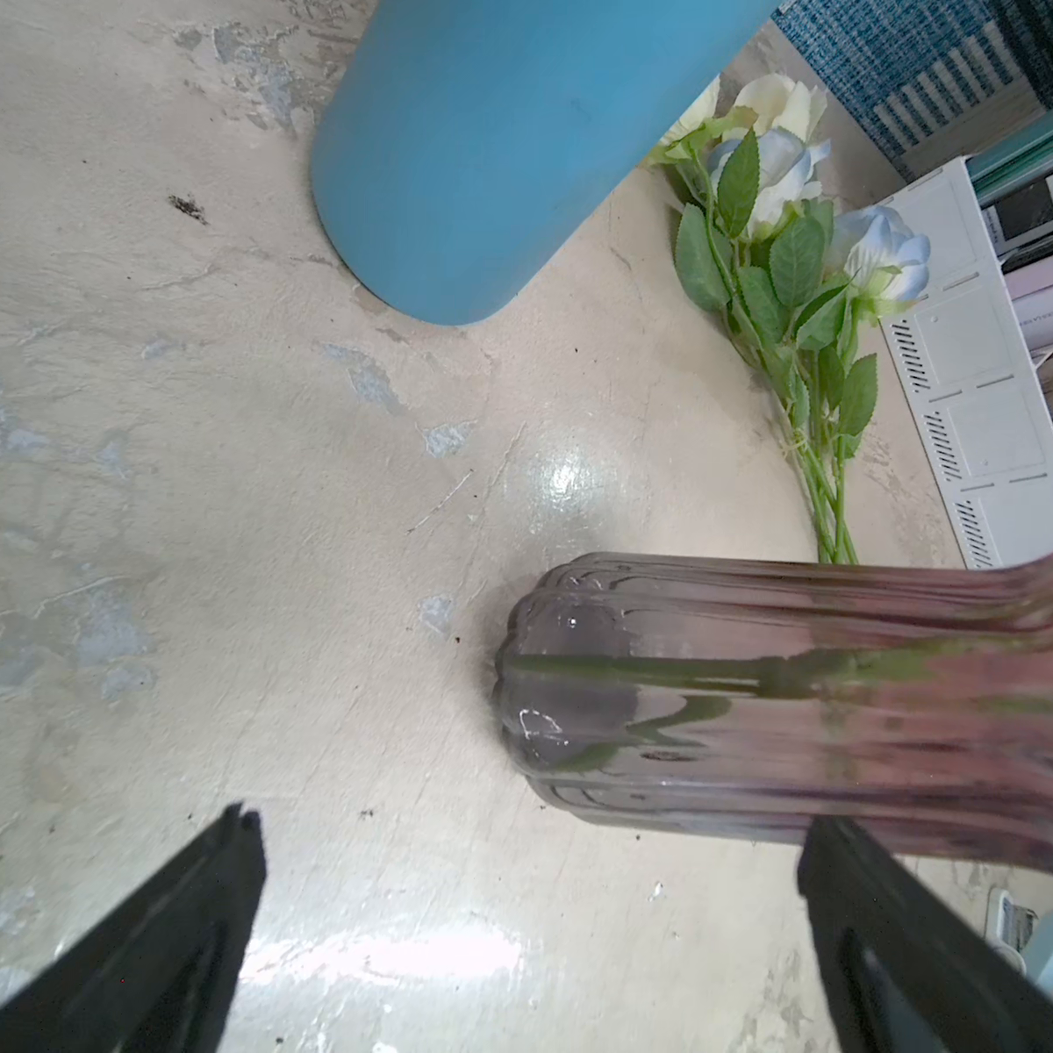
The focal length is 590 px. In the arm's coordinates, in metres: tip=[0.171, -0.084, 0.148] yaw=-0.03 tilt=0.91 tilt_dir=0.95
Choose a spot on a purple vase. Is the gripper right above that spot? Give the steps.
Purple vase: pixel (833, 670)
Where the gripper would land: (308, 753)
Offset right in the image ≈ 0.087 m
Offset up in the image ≈ 0.025 m
Image right, in the arm's axes = (cos(yaw), sin(yaw)) = (cos(-0.03), sin(-0.03)) = (1.000, -0.030)
Image up, in the arm's axes = (-sin(yaw), cos(yaw)) = (0.030, 1.000)
Move = offset right × image right + offset up × image up = 0.087 × (1.000, -0.030) + 0.025 × (0.030, 1.000) = (0.088, 0.022) m
Goal = tip + move = (0.171, -0.084) + (0.088, 0.022) = (0.259, -0.062) m
Length of the move = √(0.088² + 0.022²) = 0.091 m
Lined up (within 0.02 m)? 0.091 ≥ 0.02, so no
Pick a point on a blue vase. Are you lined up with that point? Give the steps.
Blue vase: pixel (499, 107)
Where the gripper would land: (308, 753)
Offset right in the image ≈ 0.008 m
Offset up in the image ≈ 0.165 m
Image right, in the arm's axes = (cos(yaw), sin(yaw)) = (cos(-0.03), sin(-0.03)) = (1.000, -0.030)
Image up, in the arm's axes = (-sin(yaw), cos(yaw)) = (0.030, 1.000)
Move = offset right × image right + offset up × image up = 0.008 × (1.000, -0.030) + 0.165 × (0.030, 1.000) = (0.013, 0.165) m
Goal = tip + move = (0.171, -0.084) + (0.013, 0.165) = (0.184, 0.081) m
Length of the move = √(0.013² + 0.165²) = 0.166 m
Lined up (within 0.02 m)? 0.166 ≥ 0.02, so no
